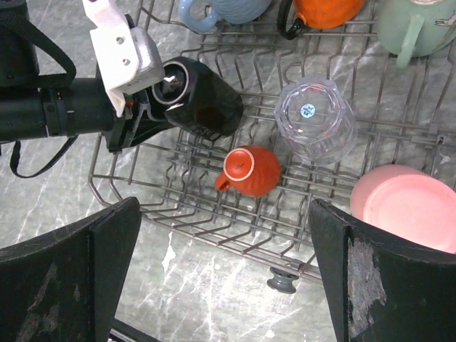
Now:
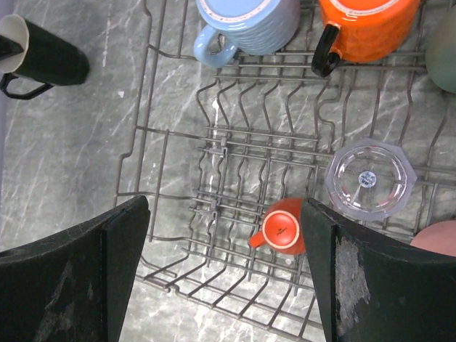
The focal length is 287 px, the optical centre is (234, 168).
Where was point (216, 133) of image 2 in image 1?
hidden
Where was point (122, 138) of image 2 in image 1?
hidden
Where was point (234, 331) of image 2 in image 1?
[197, 274]
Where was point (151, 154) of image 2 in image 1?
hidden
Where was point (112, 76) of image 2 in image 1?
hidden
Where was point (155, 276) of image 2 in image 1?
hidden
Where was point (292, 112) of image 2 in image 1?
[263, 74]
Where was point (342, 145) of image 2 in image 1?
hidden
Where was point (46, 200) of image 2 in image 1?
[38, 155]
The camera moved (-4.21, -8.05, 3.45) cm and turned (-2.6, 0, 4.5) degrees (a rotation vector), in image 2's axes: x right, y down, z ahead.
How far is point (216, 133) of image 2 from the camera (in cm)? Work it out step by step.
Match in image 1: hidden, so can't triangulate
Depth ~ 39.3 cm
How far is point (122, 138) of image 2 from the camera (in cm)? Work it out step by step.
Match in image 1: hidden, so can't triangulate
Depth ~ 46.3 cm
